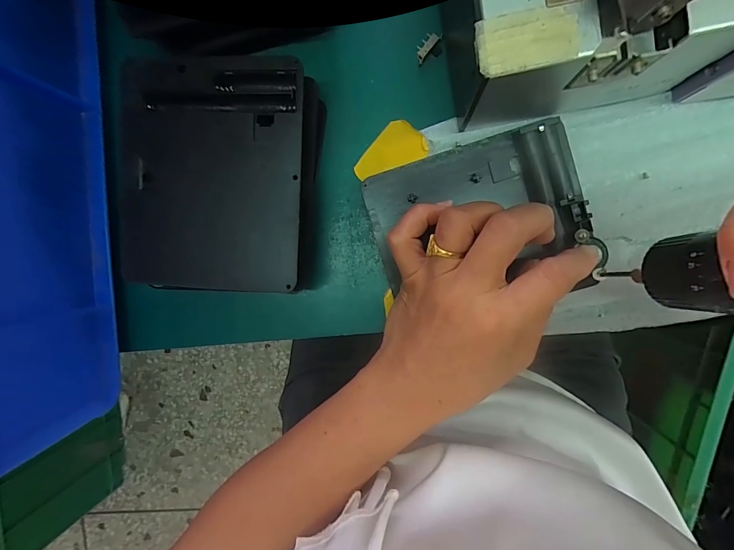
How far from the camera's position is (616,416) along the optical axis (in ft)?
1.25

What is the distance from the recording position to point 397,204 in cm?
24.2

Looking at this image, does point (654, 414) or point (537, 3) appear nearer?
point (537, 3)

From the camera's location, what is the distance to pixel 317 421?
0.24m

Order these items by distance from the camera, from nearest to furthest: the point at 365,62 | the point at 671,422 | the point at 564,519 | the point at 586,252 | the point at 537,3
1. the point at 537,3
2. the point at 564,519
3. the point at 586,252
4. the point at 365,62
5. the point at 671,422

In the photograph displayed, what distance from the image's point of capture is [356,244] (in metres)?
0.25

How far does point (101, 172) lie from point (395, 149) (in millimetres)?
204

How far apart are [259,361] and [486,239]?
0.96 meters

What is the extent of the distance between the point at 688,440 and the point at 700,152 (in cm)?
46.9

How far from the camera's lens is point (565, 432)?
12.09 inches

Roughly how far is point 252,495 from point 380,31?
1.056ft

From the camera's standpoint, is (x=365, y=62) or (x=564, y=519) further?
(x=365, y=62)

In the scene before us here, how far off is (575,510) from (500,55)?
223mm

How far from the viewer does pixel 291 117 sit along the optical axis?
8.01 inches

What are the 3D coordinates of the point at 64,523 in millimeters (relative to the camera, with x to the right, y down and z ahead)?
(-795, 652, 951)

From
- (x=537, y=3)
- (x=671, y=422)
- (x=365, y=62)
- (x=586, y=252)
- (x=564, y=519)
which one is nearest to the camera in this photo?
(x=537, y=3)

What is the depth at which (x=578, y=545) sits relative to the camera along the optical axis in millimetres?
163

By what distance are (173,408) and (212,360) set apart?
0.668 feet

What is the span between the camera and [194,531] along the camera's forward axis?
250 mm

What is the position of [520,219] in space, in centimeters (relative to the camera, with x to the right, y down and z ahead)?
(7.6, -2.7, 17.9)

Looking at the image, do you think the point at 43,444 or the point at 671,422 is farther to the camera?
the point at 671,422

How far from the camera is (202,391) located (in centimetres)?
106.2

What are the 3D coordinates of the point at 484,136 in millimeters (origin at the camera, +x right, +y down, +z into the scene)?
(76, -90, 234)
